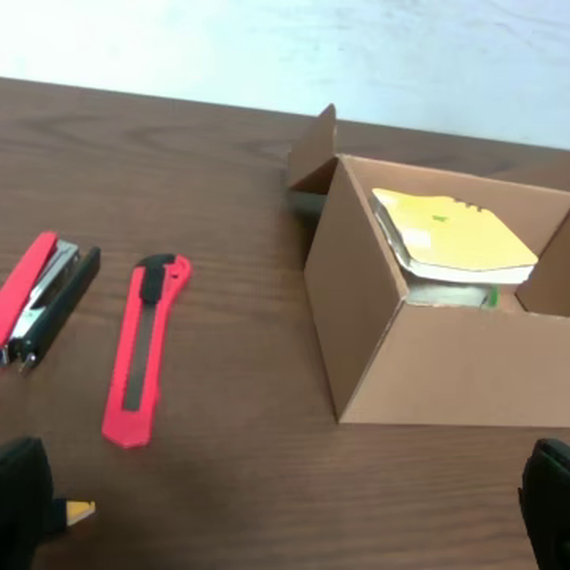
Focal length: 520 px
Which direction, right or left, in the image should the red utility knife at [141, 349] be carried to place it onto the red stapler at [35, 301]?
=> Left.
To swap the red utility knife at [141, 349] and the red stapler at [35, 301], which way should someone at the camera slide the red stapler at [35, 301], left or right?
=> Right.
